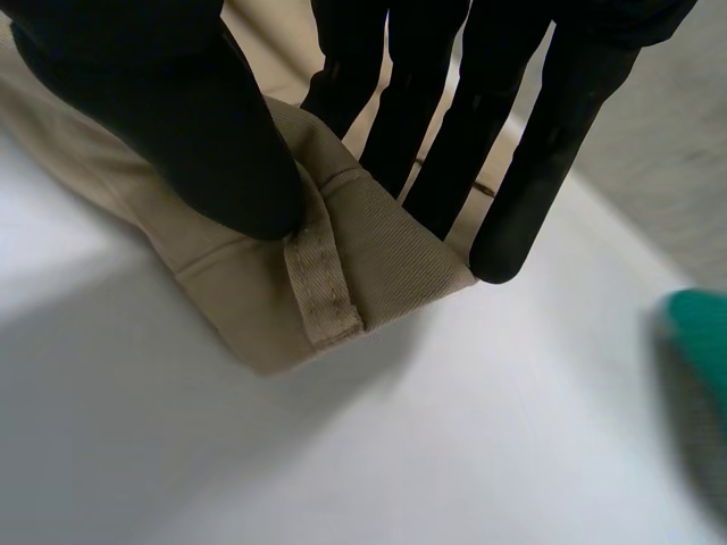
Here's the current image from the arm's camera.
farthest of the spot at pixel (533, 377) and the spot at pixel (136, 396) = The spot at pixel (533, 377).
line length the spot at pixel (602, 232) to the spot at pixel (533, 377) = 34.7 centimeters.
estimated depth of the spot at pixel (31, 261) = 12.0 centimeters.
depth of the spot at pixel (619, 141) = 56.1 centimeters.
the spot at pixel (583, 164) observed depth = 59.0 centimeters.
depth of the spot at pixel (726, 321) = 28.1 centimeters.
